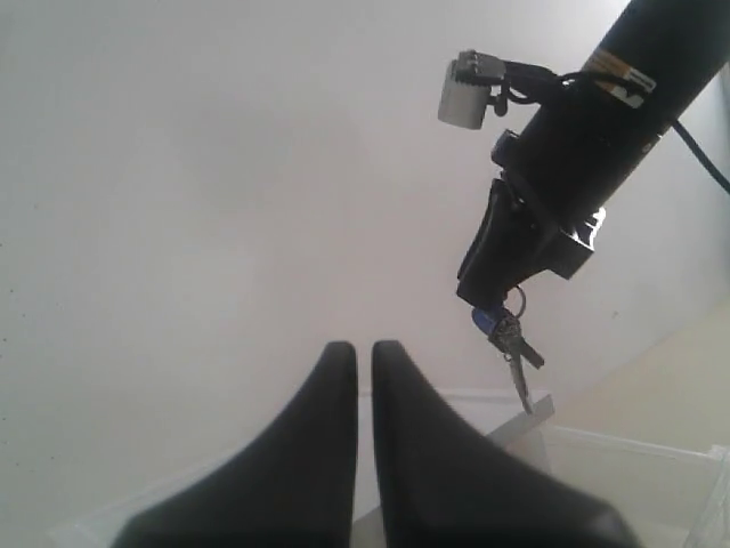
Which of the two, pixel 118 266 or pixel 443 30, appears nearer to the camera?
pixel 118 266

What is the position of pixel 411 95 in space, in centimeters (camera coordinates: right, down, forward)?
(7.0, -22.2, 81.7)

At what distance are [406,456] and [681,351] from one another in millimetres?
1341

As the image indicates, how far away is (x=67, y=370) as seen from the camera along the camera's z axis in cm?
53.2

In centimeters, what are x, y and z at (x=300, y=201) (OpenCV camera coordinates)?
(-7.7, -5.9, 69.8)

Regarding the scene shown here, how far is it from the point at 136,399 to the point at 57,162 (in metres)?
0.24

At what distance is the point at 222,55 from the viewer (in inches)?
25.51

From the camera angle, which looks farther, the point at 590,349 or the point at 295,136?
the point at 590,349

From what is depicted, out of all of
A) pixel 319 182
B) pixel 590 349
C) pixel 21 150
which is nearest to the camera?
pixel 21 150

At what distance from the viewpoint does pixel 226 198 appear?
639 mm

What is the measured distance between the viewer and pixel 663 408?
3.098 feet

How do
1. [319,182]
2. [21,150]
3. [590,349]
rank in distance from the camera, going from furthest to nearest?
[590,349]
[319,182]
[21,150]

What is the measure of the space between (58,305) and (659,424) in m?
0.85

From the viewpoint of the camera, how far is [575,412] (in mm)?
1014

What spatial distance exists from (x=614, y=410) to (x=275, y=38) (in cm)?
81.8

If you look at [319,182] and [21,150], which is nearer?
[21,150]

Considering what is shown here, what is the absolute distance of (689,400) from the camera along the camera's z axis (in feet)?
3.12

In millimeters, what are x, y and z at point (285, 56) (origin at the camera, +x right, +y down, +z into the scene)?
(-95, -237, 696)

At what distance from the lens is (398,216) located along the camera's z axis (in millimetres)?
796

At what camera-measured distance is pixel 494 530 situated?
0.05 metres

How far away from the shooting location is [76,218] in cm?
54.6

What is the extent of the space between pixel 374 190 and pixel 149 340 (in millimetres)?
351

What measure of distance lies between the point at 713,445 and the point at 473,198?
47.7 cm
